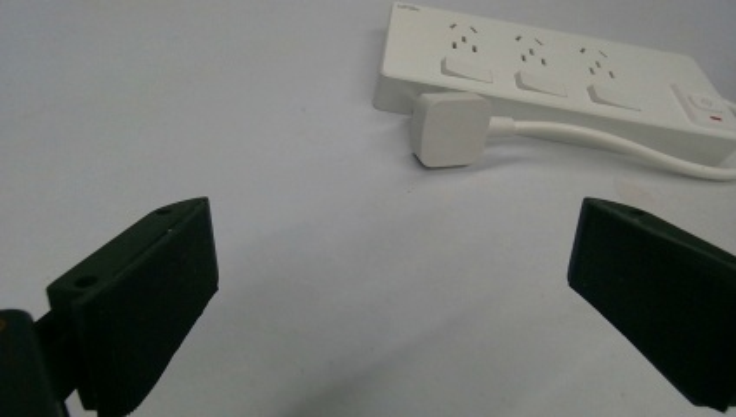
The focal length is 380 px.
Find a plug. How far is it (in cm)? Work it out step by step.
Location: (450, 117)
Edge pixels: (412, 130), (486, 130)
Span in the image = 486 - 412 = 74 px
Actual span: about 3.8 cm
Depth = focal length * actual span / span in the image = 380 * 3.8 / 74 = 19.5 cm
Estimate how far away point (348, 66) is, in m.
0.25
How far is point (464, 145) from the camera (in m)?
0.19
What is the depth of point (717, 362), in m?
0.06
